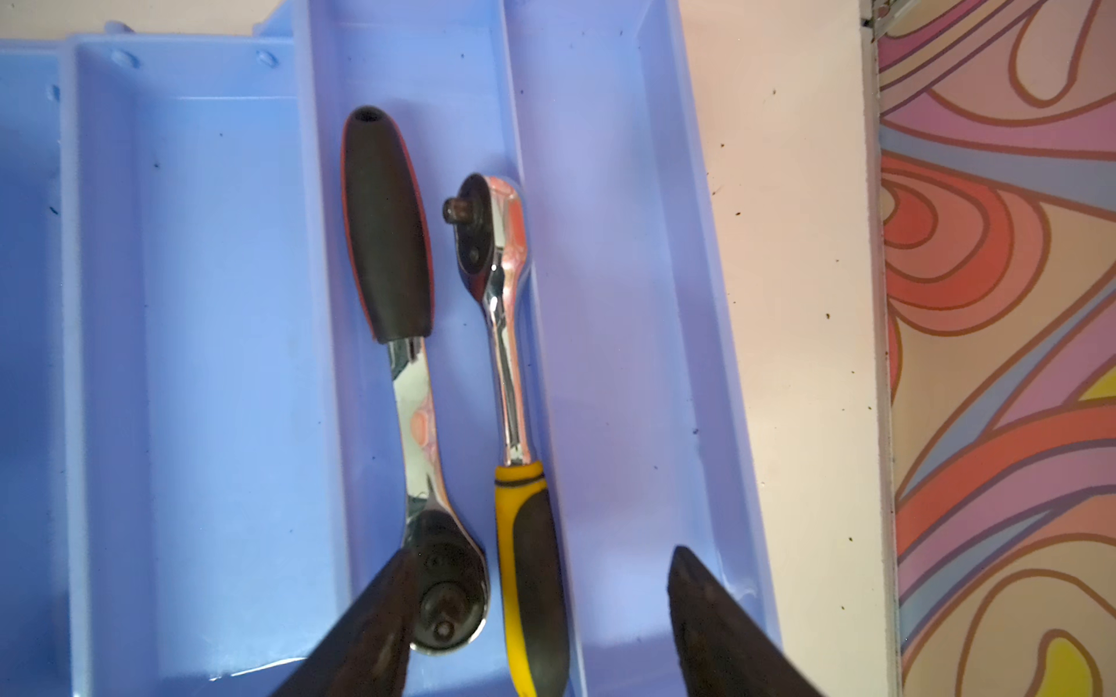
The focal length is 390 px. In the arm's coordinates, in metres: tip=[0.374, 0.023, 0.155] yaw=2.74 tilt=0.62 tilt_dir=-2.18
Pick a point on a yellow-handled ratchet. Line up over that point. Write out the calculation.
Yellow-handled ratchet: pixel (519, 524)
Going straight down, the gripper lands at: (522, 546)
Gap right in the image ≈ 0.000 m
Gap up in the image ≈ 0.005 m
Image right, in the arm's axes = (cos(yaw), sin(yaw)) = (cos(2.74), sin(2.74)) = (-0.920, 0.391)
Image up, in the arm's axes = (-sin(yaw), cos(yaw)) = (-0.391, -0.920)
Move = gap right * image right + gap up * image up = 0.000 * (-0.920, 0.391) + 0.005 * (-0.391, -0.920) = (-0.002, -0.005) m
Goal = tip + move = (0.374, 0.023) + (-0.002, -0.005) = (0.372, 0.018) m
Length of the move = sqrt((-0.002)^2 + (-0.005)^2) = 0.005 m
Lined up to begin with (within 0.02 m)? 0.005 < 0.02, so yes
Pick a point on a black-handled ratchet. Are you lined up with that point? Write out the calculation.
Black-handled ratchet: pixel (387, 223)
Going straight down, the gripper lands at: (522, 546)
Gap right in the image ≈ -0.040 m
Gap up in the image ≈ 0.086 m
Image right, in the arm's axes = (cos(yaw), sin(yaw)) = (cos(2.74), sin(2.74)) = (-0.920, 0.391)
Image up, in the arm's axes = (-sin(yaw), cos(yaw)) = (-0.391, -0.920)
Move = gap right * image right + gap up * image up = -0.040 * (-0.920, 0.391) + 0.086 * (-0.391, -0.920) = (0.003, -0.095) m
Goal = tip + move = (0.374, 0.023) + (0.003, -0.095) = (0.377, -0.072) m
Length of the move = sqrt(0.003^2 + (-0.095)^2) = 0.095 m
Lined up (within 0.02 m)? 0.095 >= 0.02, so no
